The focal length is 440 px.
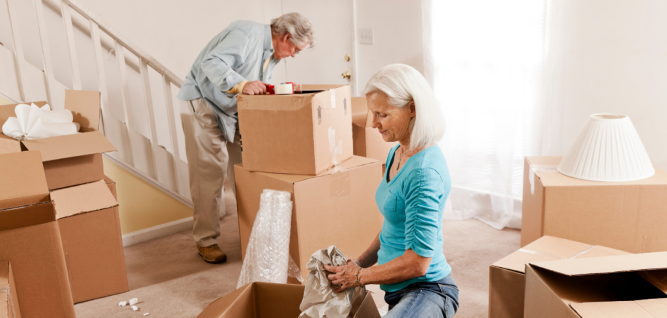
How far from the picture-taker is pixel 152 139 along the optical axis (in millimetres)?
2738

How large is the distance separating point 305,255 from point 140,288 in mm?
877

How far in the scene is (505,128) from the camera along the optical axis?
8.48ft

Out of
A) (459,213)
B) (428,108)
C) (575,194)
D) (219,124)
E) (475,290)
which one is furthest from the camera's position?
(459,213)

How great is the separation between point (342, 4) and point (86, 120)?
195 cm

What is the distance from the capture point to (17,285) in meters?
1.16

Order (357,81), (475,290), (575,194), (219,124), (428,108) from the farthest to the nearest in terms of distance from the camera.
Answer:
(357,81)
(219,124)
(475,290)
(575,194)
(428,108)

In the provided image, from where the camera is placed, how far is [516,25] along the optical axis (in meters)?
2.40

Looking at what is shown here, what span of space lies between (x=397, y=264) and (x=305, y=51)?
295 centimetres

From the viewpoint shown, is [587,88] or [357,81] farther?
[357,81]

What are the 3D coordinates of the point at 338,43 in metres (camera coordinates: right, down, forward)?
(0.04, -0.88, 3.42)

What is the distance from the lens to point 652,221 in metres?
1.59

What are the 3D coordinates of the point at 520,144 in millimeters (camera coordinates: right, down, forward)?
(1056, -83, 2516)

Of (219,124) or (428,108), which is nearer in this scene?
(428,108)

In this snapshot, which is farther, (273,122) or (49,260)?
(273,122)

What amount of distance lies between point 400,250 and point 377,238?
0.16 metres

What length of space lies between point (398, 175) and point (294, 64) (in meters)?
2.96

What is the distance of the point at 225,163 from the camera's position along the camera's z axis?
2482 millimetres

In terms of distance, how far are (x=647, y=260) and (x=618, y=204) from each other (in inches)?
31.3

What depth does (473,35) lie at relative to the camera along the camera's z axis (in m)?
2.59

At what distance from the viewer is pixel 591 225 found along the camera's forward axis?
165cm

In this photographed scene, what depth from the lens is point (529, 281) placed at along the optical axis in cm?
103

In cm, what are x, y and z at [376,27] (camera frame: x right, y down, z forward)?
(30, -92, 311)
